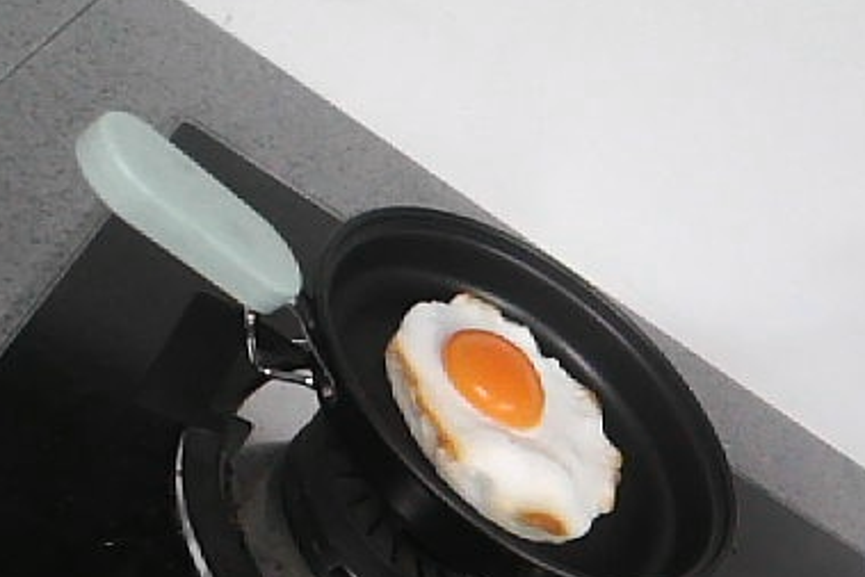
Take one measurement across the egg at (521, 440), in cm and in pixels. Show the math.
Real span ~ 9.1 cm
Edges: (403, 321), (596, 515)
Span in the image = sqrt((596 - 403)**2 + (515 - 321)**2) = 274 px
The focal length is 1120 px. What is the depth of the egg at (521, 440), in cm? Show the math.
Depth = focal length * real span / span in the image = 1120 * 9.1 / 274 = 37.2 cm
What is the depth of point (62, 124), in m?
0.448
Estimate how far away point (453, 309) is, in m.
0.400
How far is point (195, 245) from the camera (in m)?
0.272
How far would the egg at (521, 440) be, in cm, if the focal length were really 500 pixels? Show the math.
Depth = focal length * real span / span in the image = 500 * 9.1 / 274 = 16.6 cm
